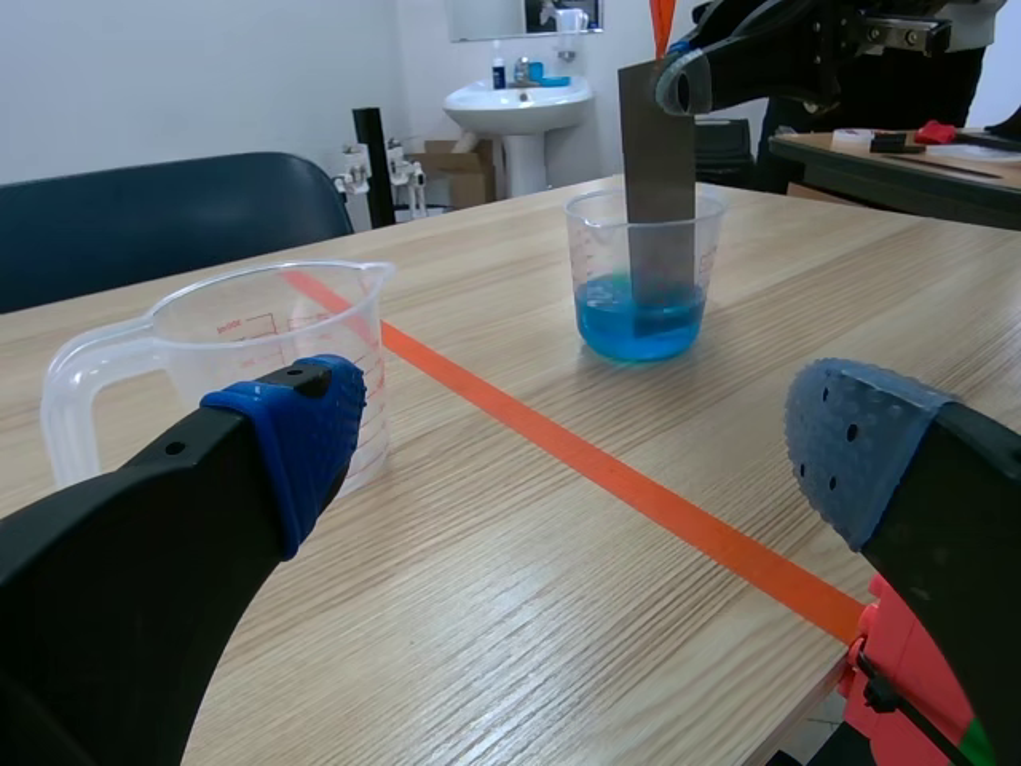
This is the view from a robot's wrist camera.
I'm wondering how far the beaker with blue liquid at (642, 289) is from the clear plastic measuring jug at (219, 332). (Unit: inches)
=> 8.4
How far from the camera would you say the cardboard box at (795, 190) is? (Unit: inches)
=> 43.5
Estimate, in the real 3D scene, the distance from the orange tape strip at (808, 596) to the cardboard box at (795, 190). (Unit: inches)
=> 41.9
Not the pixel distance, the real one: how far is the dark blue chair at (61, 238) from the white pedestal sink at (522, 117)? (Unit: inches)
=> 88.3
